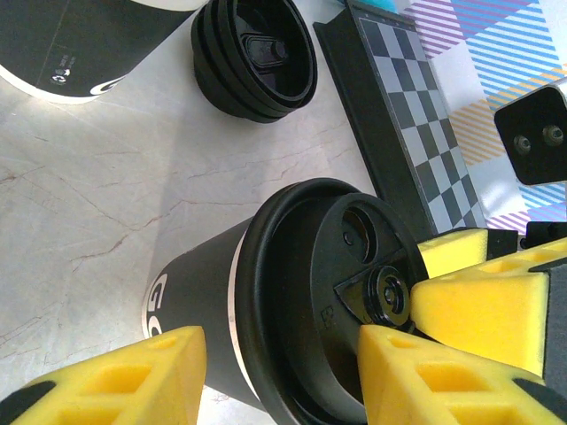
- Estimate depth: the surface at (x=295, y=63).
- around 0.258m
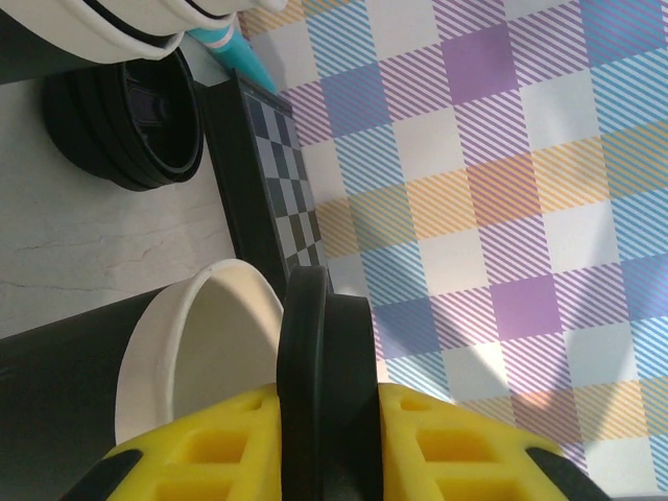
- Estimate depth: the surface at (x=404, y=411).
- around 0.075m
